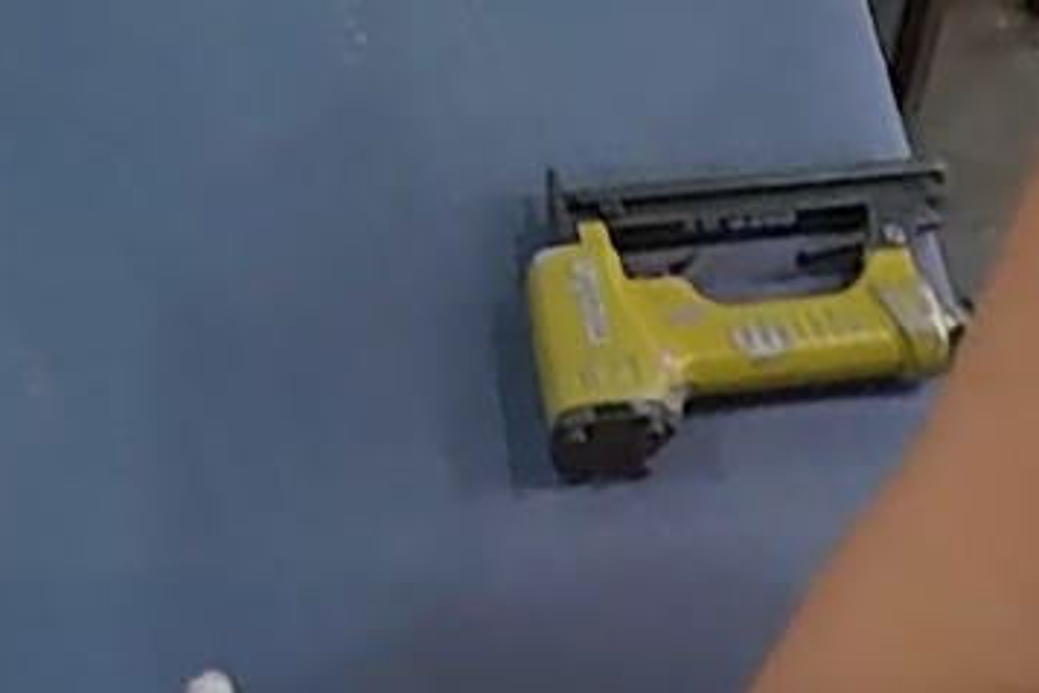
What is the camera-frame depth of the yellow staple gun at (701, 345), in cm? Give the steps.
Edges: (528, 321), (965, 321)
True span parallel to the image plane ≈ 18.8 cm
Apparent span = 965 - 528 = 437 px
Focal length ≈ 1680 px
Depth = focal length * true span / apparent span = 1680 * 18.8 / 437 = 72.3 cm
